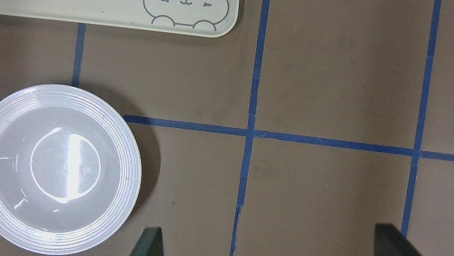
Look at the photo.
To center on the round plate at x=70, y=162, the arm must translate left.
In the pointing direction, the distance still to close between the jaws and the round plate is 311 millimeters.
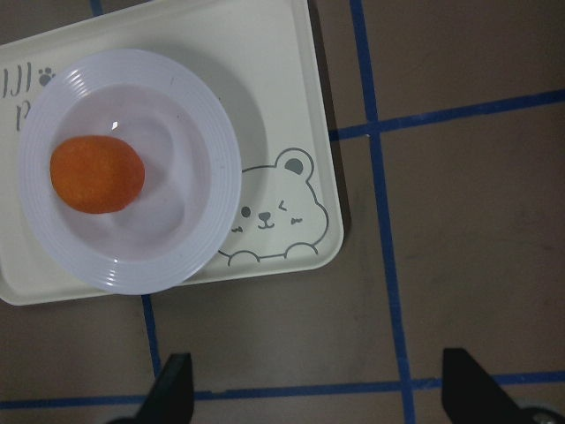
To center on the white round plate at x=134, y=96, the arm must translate left.
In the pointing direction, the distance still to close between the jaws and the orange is 183 millimeters.
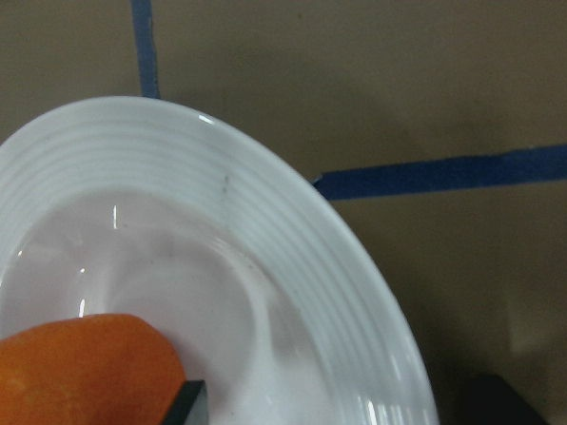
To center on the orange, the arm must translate left.
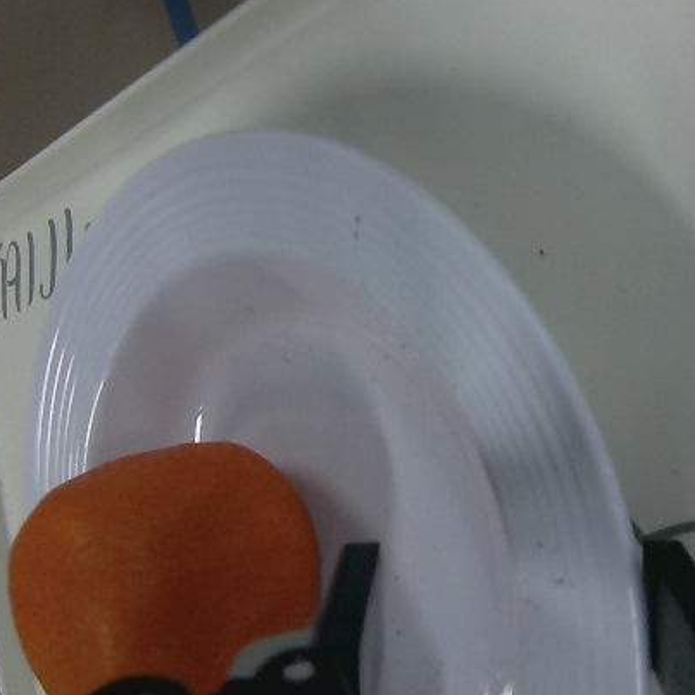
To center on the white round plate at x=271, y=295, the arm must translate left.
